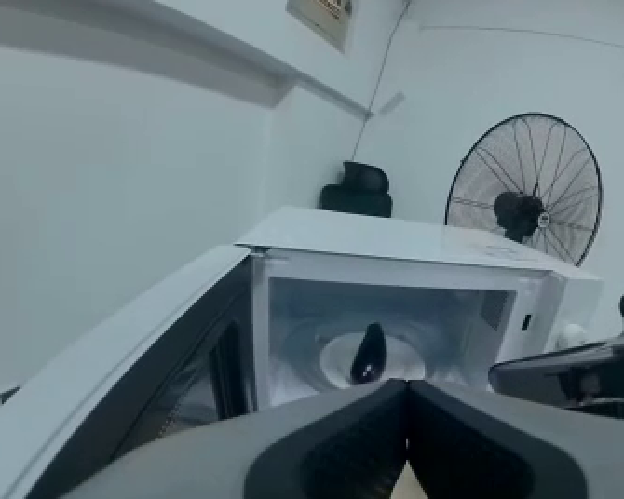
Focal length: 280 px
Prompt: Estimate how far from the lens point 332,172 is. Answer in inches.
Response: Depth: 61.6 inches.

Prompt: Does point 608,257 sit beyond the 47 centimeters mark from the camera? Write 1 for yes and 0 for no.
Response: 1

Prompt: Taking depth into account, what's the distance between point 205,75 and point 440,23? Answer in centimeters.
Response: 147.5 centimeters or so.

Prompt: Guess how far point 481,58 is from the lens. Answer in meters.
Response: The depth is 1.258 meters.

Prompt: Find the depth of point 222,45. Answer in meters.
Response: About 0.910 meters from the camera.

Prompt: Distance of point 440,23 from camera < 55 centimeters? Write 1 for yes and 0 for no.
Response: 0

